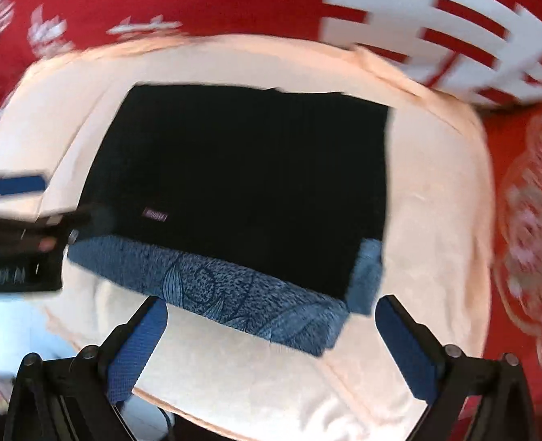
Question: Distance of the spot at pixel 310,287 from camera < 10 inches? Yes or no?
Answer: Yes

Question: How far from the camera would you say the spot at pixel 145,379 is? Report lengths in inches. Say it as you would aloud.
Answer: Eight inches

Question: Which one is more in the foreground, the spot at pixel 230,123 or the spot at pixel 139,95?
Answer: The spot at pixel 230,123

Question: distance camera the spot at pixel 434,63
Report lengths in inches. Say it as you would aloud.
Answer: Nine inches

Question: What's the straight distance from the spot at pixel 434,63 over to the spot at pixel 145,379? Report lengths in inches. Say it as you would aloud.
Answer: Twenty inches

